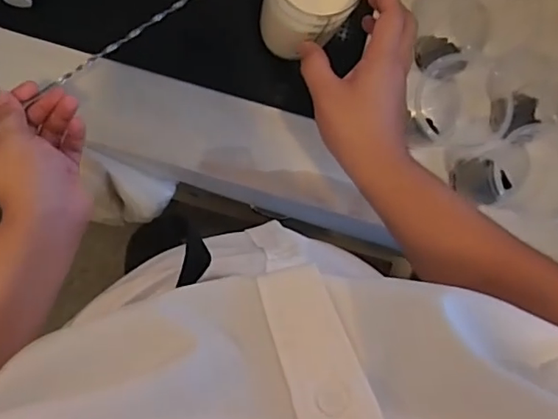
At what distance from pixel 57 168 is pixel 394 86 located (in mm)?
281

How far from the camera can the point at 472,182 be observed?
643 millimetres

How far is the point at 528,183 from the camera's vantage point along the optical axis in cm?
66.8

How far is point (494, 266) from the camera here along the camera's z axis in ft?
1.38

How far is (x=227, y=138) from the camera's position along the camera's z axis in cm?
62.3

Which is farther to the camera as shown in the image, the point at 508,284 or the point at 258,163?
the point at 258,163

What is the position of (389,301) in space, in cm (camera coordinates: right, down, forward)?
(4.3, 3.7, 23.6)

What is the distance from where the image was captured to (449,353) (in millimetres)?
217

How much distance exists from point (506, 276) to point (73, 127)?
360 mm

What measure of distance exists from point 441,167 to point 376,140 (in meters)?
0.23

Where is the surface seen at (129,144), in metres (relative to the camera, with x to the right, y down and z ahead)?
(-0.175, -0.076, 0.612)

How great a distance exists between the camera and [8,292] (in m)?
0.38

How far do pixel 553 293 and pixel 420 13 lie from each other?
392 mm

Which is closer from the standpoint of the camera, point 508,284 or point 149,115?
point 508,284

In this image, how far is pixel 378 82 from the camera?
1.485ft

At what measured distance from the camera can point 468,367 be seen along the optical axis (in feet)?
0.69

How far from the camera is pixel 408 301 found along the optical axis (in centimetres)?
23.4

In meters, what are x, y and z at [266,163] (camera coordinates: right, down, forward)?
(-0.018, -0.054, 0.630)

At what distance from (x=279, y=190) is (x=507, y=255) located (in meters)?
0.28

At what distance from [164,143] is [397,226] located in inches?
11.58
